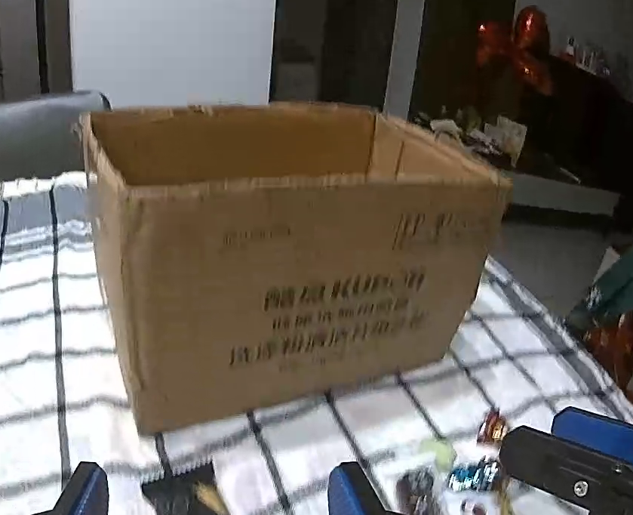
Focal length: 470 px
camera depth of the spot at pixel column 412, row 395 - 314 mm
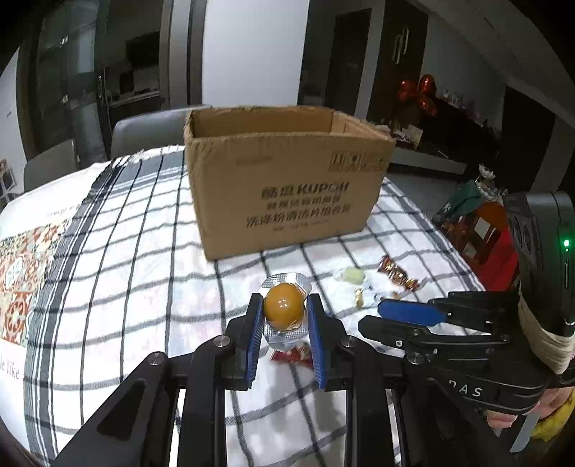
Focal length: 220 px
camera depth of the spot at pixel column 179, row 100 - 1104 mm
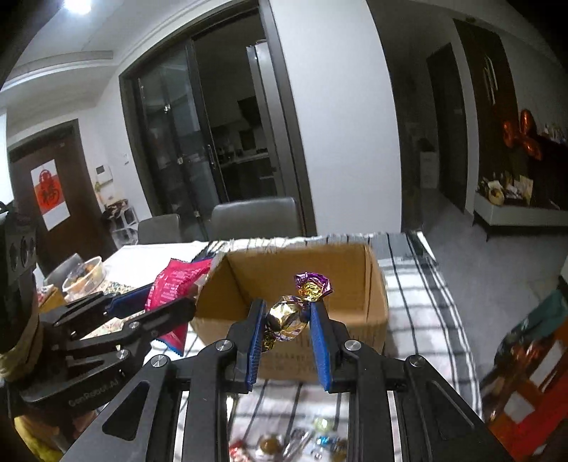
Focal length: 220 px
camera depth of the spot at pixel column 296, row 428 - 218 mm
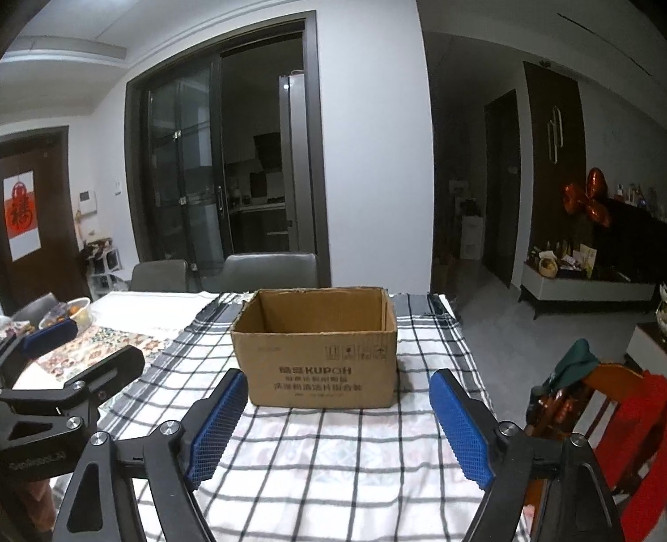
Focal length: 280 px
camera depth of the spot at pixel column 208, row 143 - 1597 mm
